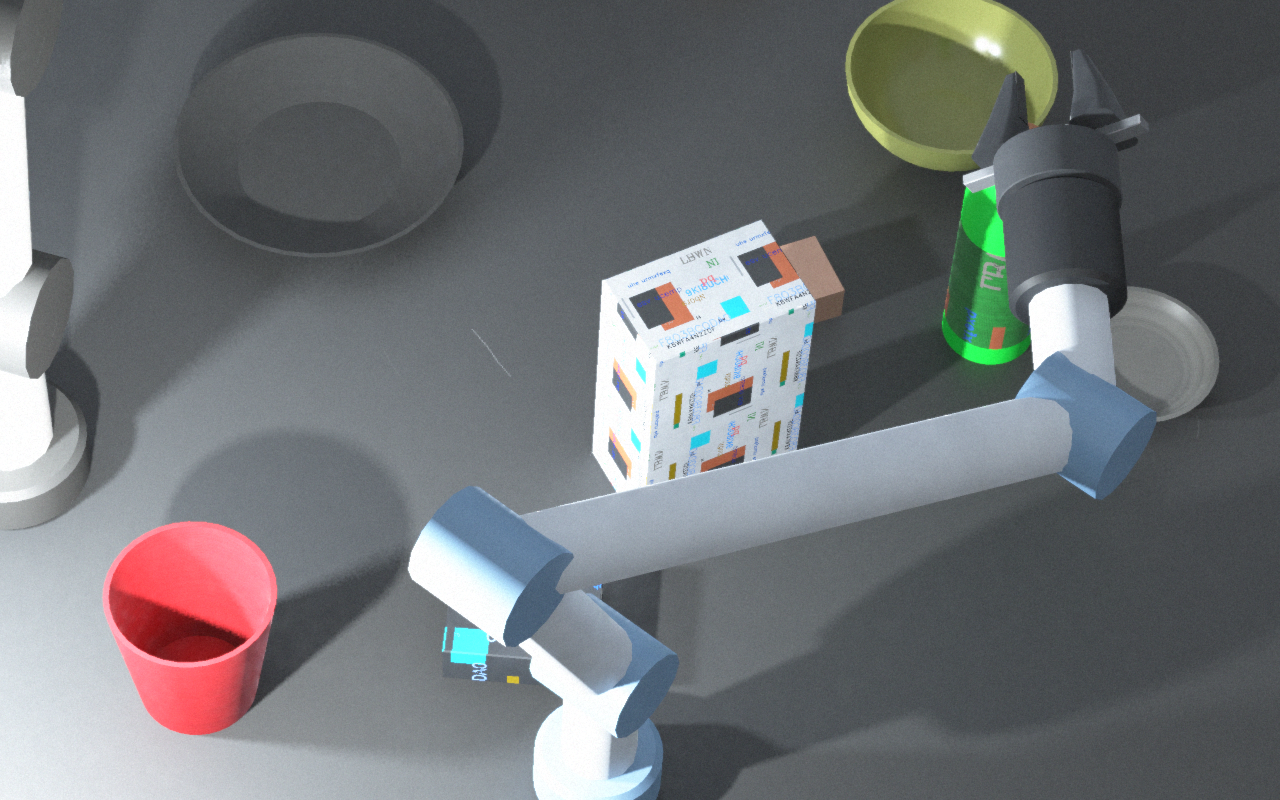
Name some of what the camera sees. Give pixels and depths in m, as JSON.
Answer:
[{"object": "box", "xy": [701, 360], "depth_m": 2.062}, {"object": "bowl", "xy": [943, 75], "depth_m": 2.374}]

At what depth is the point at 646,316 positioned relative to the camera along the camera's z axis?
6.758 feet

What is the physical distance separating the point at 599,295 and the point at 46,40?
45.9 cm

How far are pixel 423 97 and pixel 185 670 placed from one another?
46.7 centimetres

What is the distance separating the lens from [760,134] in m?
2.348

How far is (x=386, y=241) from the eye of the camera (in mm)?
2257

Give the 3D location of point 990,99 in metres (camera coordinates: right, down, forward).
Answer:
(0.214, -0.183, 2.364)

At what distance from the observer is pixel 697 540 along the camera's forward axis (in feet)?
5.918

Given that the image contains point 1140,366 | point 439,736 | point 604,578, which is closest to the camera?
point 604,578

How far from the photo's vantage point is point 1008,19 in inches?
92.53

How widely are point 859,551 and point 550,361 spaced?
216 mm

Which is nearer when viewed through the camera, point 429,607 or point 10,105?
point 10,105

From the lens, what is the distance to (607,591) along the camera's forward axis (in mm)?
2152

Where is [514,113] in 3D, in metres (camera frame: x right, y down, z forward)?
(-0.076, -0.174, 2.349)

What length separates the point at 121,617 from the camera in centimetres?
205.4

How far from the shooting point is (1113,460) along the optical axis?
6.205 ft

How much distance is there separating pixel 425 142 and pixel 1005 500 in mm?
414

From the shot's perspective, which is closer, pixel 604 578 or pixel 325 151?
pixel 604 578
